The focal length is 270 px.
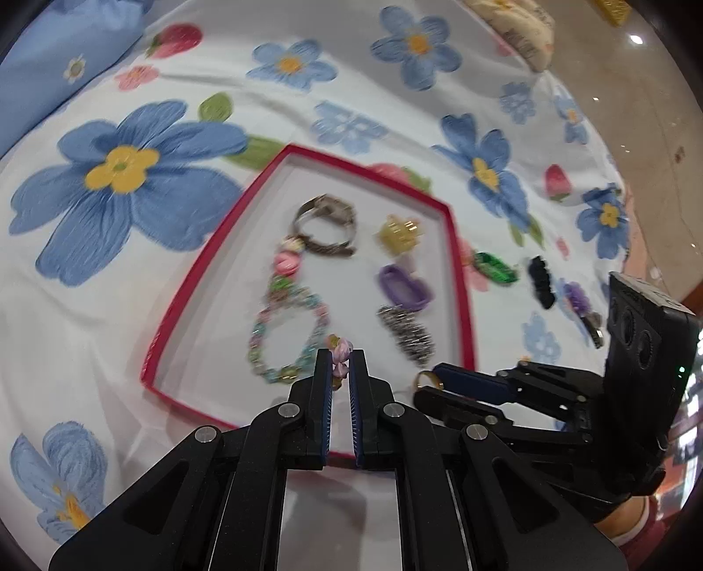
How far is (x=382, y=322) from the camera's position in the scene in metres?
0.213

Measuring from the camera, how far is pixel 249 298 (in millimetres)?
184

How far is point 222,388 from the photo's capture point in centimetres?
14.5

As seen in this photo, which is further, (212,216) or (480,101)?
(480,101)

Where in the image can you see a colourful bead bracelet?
(339,352)

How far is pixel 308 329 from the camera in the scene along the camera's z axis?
0.188 m

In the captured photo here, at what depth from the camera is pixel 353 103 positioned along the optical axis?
366mm

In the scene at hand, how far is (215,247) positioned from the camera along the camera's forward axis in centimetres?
18.1

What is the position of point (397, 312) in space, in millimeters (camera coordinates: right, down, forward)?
(48, 19, 220)

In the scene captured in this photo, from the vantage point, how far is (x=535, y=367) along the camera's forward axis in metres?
0.152

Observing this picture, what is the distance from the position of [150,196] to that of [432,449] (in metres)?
0.262

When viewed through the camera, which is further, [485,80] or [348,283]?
[485,80]

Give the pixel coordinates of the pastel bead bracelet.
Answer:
[288,334]

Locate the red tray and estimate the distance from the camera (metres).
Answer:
[190,288], 0.156 metres

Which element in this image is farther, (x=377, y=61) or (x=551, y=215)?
(x=551, y=215)

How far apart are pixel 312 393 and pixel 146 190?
0.753 feet

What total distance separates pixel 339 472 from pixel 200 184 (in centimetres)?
25.3

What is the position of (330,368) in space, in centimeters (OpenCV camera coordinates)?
(-0.3, 3.1, 10.4)

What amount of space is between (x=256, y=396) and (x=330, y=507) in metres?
0.082

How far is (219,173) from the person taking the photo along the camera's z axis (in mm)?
228
